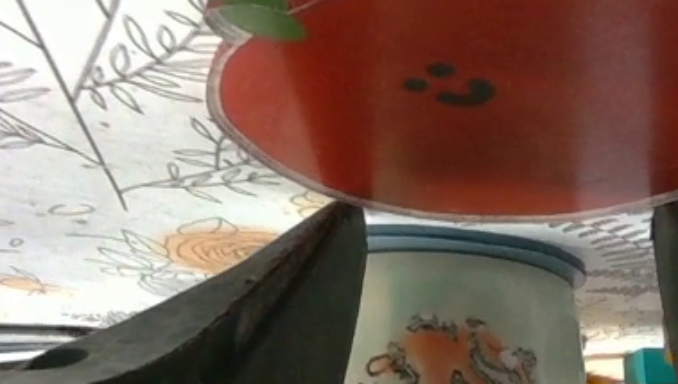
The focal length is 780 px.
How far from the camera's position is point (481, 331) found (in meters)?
0.16

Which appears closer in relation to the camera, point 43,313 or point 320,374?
point 320,374

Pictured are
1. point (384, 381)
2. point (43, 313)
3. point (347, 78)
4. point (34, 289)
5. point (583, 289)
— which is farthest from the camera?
point (43, 313)

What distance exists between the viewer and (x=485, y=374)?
0.522 ft

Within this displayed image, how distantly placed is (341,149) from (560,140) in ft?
0.12

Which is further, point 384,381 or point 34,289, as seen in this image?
point 34,289

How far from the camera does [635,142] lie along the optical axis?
0.11 meters

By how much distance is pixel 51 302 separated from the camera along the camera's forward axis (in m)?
0.26

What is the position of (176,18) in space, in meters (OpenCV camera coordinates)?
(-0.019, -0.021, 0.098)

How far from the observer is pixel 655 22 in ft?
0.27

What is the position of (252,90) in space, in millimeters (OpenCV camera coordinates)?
(-12, -14, 112)

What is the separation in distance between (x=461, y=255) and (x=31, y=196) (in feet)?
0.28

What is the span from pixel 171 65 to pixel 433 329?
8.1cm

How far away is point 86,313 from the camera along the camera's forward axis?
0.27m

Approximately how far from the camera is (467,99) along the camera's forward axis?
4.20 inches

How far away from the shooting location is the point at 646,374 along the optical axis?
0.28 meters

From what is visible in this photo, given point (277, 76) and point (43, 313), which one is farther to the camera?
point (43, 313)

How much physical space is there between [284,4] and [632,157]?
0.205ft

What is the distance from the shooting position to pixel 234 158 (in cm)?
13.8

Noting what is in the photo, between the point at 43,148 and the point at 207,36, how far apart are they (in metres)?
0.05

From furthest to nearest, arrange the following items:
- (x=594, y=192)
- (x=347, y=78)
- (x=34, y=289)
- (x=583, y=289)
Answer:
(x=34, y=289)
(x=583, y=289)
(x=594, y=192)
(x=347, y=78)

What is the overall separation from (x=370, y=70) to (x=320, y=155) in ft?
0.10

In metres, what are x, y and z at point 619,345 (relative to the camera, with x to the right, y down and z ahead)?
(0.101, 0.056, 0.272)
